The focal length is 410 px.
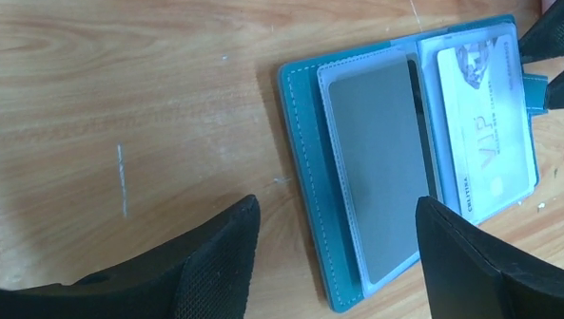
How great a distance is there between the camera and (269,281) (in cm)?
16.2

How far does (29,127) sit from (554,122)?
0.276 m

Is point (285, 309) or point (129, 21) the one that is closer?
point (129, 21)

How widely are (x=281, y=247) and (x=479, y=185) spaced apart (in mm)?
107

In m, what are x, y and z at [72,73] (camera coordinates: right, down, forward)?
(-0.060, -0.025, 0.128)

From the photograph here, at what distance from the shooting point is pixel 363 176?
161mm

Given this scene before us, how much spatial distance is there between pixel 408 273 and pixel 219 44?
13.6 centimetres

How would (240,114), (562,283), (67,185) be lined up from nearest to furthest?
(562,283), (67,185), (240,114)

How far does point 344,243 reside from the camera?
16.4 centimetres

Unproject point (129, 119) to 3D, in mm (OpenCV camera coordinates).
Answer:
(-47, -13, 135)

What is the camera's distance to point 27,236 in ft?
0.414

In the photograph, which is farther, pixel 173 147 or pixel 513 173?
pixel 513 173

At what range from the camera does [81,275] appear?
13.3 centimetres

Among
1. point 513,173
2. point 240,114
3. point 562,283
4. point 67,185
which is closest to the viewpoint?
point 562,283

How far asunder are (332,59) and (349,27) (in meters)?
0.024

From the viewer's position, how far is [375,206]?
166mm

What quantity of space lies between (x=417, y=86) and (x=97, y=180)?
0.427 ft

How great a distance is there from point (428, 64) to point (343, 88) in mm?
52

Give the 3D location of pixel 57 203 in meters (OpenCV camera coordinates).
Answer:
(-0.065, 0.013, 0.129)

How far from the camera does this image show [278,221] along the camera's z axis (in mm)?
161

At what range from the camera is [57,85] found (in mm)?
126

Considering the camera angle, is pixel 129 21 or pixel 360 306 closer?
pixel 129 21

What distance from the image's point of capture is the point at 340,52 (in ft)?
0.551
